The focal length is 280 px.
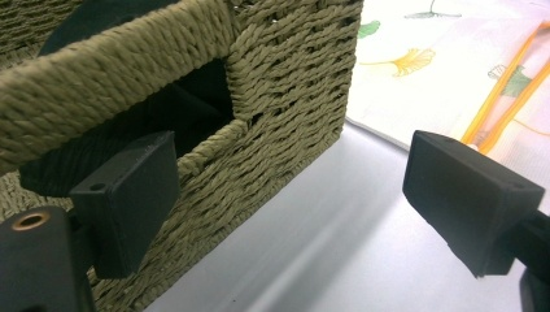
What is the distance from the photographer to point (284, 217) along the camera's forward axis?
0.550 feet

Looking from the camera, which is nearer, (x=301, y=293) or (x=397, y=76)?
(x=301, y=293)

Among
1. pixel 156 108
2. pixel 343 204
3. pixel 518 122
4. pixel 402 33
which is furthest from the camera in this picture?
pixel 402 33

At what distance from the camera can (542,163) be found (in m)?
0.177

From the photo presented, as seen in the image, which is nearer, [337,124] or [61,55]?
[61,55]

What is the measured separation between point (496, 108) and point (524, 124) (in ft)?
0.071

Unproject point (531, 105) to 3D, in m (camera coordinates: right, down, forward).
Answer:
(0.195, -0.038, 0.213)

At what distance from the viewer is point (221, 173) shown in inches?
5.12

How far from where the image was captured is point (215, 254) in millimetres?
155

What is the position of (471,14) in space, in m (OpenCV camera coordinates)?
(0.227, -0.163, 0.323)

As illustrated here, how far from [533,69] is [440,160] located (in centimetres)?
25.2

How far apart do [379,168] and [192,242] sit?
0.125 m

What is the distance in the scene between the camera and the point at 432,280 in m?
0.138

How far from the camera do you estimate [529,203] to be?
0.214 feet

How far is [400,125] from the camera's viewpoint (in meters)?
0.210

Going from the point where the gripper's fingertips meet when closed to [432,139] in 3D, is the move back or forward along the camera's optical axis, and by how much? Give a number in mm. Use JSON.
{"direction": "back", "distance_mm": 20}

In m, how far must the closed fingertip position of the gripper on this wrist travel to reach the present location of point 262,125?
0.031

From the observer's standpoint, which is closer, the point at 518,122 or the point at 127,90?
the point at 127,90

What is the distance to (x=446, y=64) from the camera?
0.260 meters

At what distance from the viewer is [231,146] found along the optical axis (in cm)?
12.3

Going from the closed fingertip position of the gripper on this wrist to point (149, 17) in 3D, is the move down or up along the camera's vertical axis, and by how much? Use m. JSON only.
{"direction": "up", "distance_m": 0.033}

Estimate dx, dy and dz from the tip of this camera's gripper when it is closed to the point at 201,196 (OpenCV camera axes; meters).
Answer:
(-0.038, 0.023, 0.019)

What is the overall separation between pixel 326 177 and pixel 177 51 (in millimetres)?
127

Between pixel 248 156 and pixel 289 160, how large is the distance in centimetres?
4.0

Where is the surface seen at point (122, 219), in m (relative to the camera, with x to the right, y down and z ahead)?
(-0.036, 0.015, 0.065)

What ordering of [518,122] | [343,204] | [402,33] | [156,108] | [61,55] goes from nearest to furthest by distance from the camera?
[61,55], [156,108], [343,204], [518,122], [402,33]

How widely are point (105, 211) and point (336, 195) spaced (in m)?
0.137
